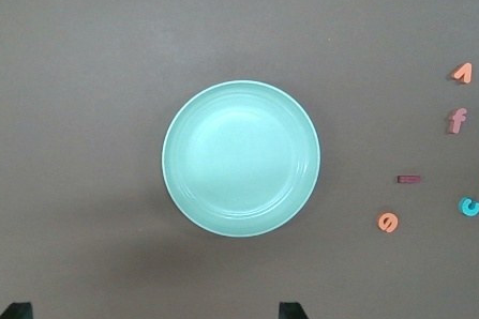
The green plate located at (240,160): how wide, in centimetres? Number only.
19.7
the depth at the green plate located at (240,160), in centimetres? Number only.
53.6
